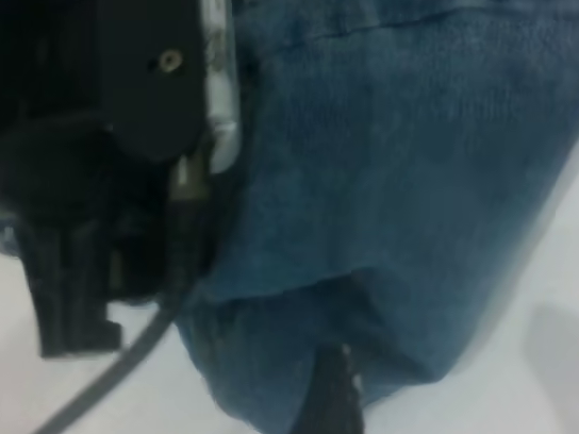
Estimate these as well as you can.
- pixel <413, 420> camera range (centimeters): 24
- pixel <81, 379> range from camera (centimeters): 34
- Distance (pixel <81, 379>, pixel <493, 389>) (centimeters): 22
- proximity winner pixel <20, 301> vs pixel <168, 360>: pixel <168, 360>
- est. distance pixel <413, 420> to pixel <132, 389> (centimeters): 15
- pixel <168, 360> / pixel <20, 301> distance (centimeters): 12
- sensor-to-pixel <493, 389> distance (centimeters): 23
- pixel <132, 389> depth value (centimeters): 32
